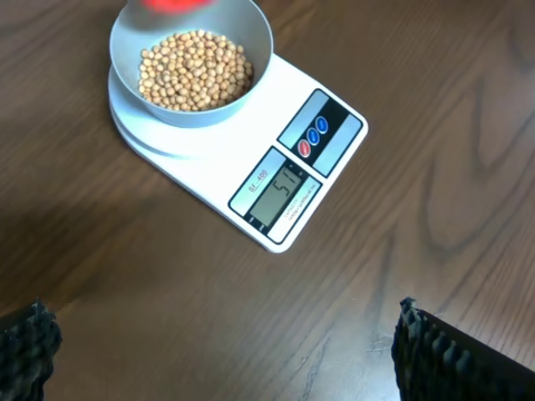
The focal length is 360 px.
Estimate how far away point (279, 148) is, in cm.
31.4
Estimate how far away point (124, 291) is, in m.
0.295
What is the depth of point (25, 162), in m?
0.322
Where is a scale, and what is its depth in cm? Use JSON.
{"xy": [260, 163], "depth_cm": 30.9}
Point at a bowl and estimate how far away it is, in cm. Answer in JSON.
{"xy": [232, 18], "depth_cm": 29.9}
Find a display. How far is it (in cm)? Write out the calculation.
Location: (282, 188)
Endpoints: (259, 219), (293, 173)
Size in the image = sqrt((293 - 259)^2 + (219 - 173)^2) = 57 px
Actual size ≈ 5.0 cm
Depth = focal length * actual size / size in the image = 360 * 5.0 / 57 = 31.6 cm
